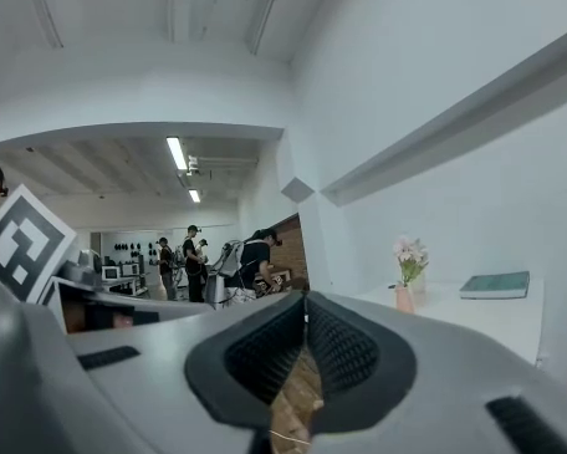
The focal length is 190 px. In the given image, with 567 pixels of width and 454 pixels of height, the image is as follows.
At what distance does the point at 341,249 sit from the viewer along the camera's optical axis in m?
1.44

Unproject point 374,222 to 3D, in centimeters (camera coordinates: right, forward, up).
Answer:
(59.5, 113.7, 2.3)

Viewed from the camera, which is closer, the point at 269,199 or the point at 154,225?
the point at 269,199

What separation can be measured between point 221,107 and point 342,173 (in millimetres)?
1196

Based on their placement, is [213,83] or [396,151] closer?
[396,151]

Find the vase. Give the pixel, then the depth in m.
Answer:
[405, 299], 0.545 m

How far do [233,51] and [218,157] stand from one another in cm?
252.5

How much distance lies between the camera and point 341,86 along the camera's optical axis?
100.9 centimetres

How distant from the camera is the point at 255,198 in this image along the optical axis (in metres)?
4.11

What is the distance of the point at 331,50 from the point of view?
1.02m

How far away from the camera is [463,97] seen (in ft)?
1.28

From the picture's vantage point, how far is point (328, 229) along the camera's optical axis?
1.44m

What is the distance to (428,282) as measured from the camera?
81.0 centimetres

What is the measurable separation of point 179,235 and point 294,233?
5.08m

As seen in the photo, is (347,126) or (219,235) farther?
(219,235)

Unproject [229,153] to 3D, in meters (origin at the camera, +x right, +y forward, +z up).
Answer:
(-1.217, 3.866, 1.586)

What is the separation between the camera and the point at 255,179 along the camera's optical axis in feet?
13.05

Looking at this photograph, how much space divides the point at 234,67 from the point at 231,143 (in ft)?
6.81
